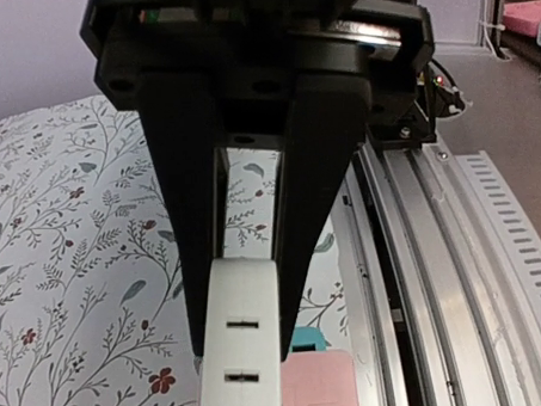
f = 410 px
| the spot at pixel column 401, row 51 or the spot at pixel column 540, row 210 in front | The spot at pixel column 401, row 51. |
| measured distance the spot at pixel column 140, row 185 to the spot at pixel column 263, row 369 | 347 millimeters. |
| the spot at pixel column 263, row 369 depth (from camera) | 80 millimeters. |
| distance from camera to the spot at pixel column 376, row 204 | 346 millimeters. |
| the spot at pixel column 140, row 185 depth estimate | 397 millimeters. |
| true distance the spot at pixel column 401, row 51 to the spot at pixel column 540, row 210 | 289 millimeters. |
